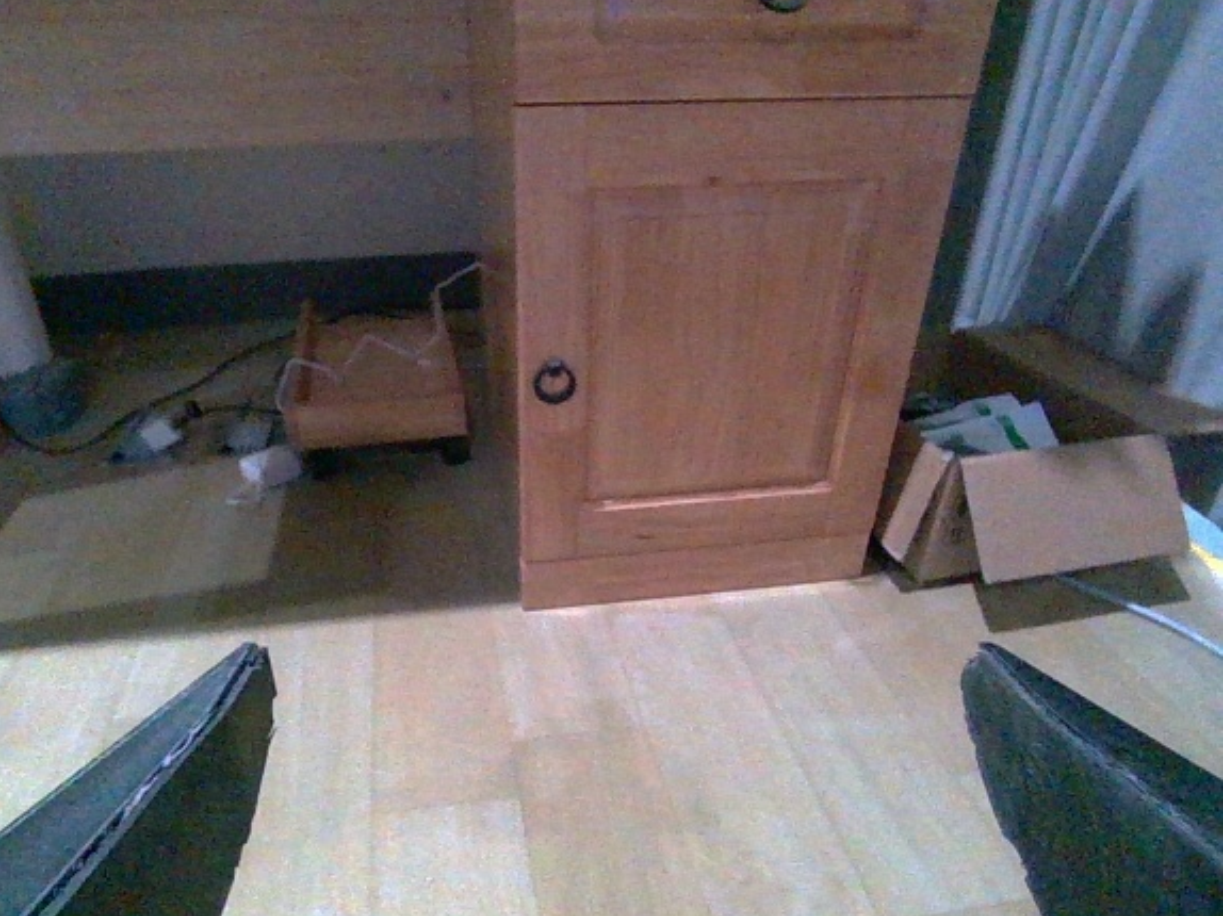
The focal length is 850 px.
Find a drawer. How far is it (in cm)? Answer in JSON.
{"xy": [606, 30], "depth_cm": 67.3}
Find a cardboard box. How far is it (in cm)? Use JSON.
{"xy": [940, 535], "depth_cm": 90.3}
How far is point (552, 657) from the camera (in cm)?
89.5
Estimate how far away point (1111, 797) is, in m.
0.08
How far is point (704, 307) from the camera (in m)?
0.80
